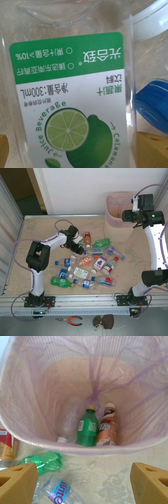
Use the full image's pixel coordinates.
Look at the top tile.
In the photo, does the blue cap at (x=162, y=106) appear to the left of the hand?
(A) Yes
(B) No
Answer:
(B)
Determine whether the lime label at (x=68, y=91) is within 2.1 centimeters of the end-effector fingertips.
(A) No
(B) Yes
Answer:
(A)
